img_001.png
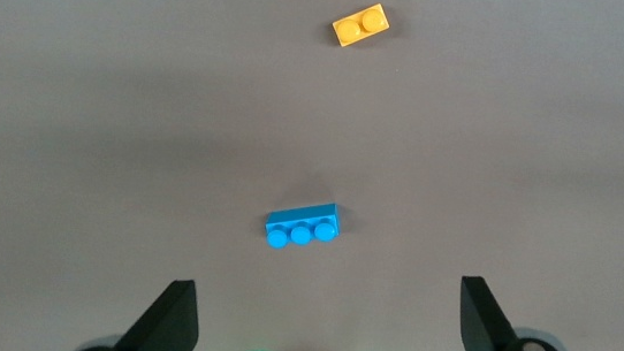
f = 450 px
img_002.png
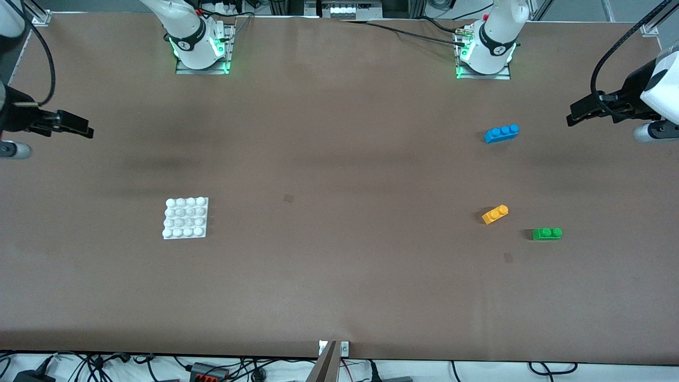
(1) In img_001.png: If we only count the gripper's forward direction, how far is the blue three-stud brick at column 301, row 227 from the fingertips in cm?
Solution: 42 centimetres
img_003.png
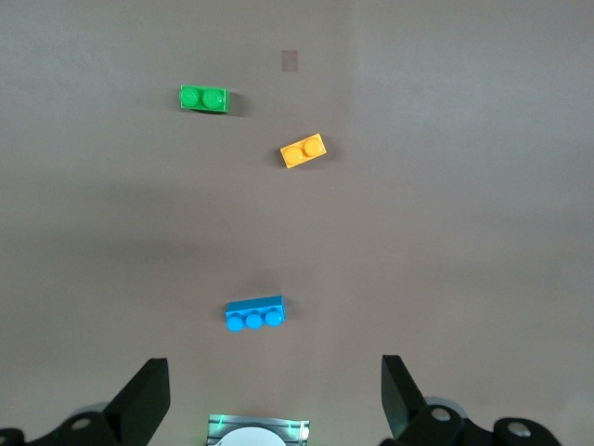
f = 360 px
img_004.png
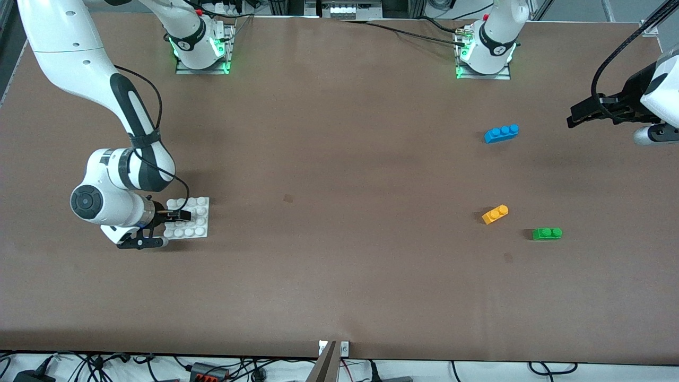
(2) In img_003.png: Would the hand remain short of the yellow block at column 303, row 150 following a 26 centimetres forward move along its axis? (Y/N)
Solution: Y
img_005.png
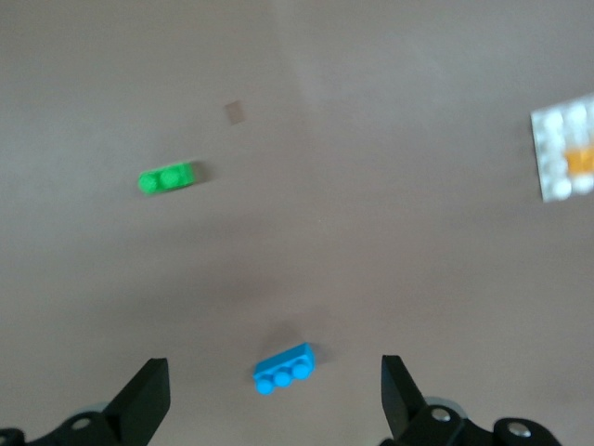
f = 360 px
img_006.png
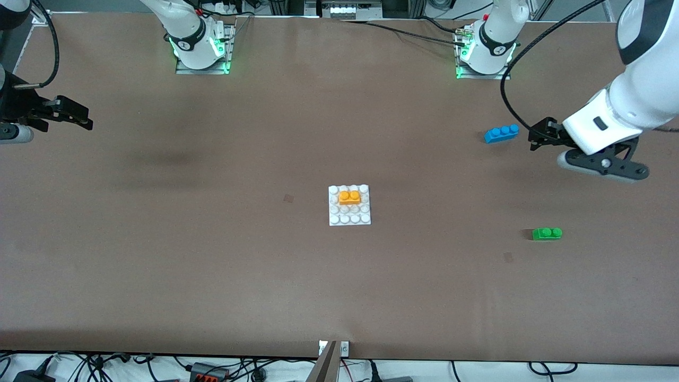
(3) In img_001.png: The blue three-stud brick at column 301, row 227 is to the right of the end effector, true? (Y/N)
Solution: N
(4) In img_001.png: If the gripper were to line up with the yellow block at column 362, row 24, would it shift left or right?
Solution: Right
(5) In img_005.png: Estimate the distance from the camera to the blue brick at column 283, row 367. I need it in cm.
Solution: 57 centimetres
